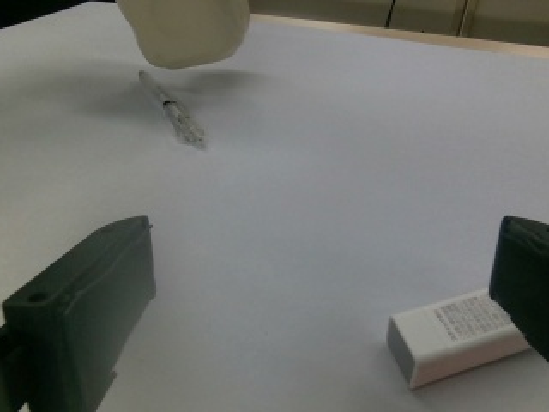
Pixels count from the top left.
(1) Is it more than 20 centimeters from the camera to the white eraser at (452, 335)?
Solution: No.
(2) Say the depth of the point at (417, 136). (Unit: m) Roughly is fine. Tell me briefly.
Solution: The camera is separated from the point at (417, 136) by 0.25 meters.
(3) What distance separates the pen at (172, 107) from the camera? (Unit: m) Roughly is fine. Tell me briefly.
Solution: Measured from the camera, the pen at (172, 107) is 0.29 meters away.
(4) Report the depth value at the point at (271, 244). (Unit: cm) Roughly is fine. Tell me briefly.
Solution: The range from the camera to the point at (271, 244) is 18 centimeters.
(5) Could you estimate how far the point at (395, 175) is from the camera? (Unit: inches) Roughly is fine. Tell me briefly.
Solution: Seen from the camera, the point at (395, 175) lies at a depth of 9 inches.
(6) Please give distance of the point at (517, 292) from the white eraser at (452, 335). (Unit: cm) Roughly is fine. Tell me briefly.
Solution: Going straight from the point at (517, 292) to the white eraser at (452, 335) covers 5 centimeters.
